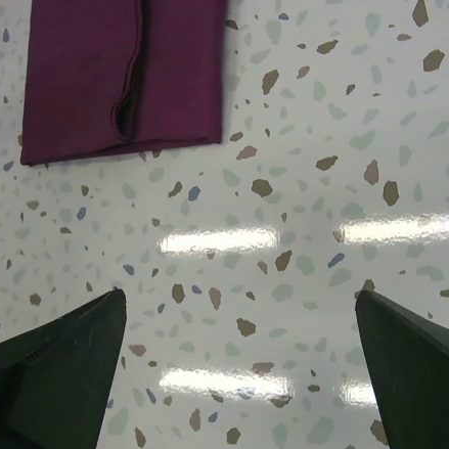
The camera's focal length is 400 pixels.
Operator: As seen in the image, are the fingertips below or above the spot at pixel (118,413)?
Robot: Above
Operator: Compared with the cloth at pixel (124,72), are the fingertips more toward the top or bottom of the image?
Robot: Bottom
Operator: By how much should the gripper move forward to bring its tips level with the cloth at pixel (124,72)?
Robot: Approx. 32.1 centimetres
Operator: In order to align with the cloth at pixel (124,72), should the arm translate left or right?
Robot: Left
